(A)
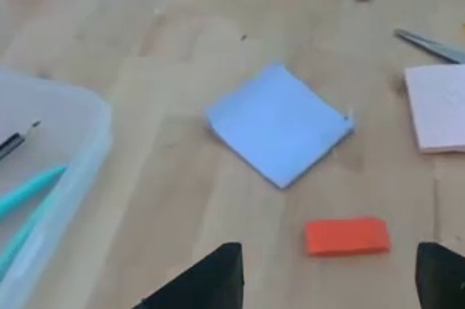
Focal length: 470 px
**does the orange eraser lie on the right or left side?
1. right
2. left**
1. right

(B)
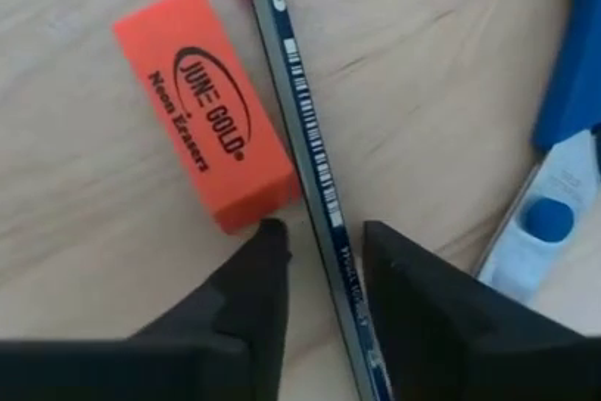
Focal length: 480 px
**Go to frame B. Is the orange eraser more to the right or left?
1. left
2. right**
1. left

